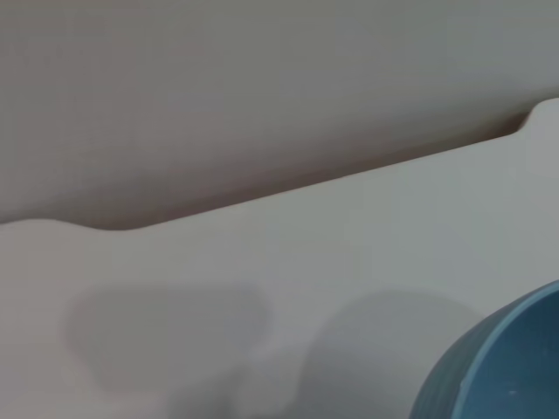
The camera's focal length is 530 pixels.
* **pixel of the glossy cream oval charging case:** no glossy cream oval charging case in this image
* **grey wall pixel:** (262, 87)
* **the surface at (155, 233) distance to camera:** 0.322m
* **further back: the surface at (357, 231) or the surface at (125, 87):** the surface at (357, 231)
